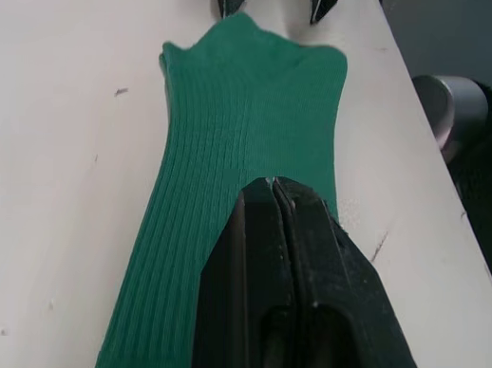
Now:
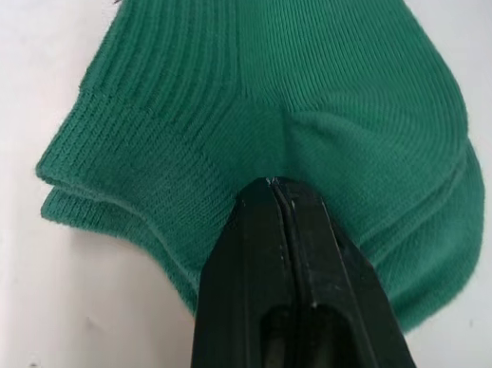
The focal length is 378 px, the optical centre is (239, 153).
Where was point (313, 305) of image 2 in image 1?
on the gripper
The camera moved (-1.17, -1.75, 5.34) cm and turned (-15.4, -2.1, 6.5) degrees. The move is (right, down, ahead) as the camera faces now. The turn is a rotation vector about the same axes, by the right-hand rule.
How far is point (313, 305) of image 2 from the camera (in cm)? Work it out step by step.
Match in image 1: it moves with the camera, so can't triangulate
Depth by eye ~ 5.7 cm
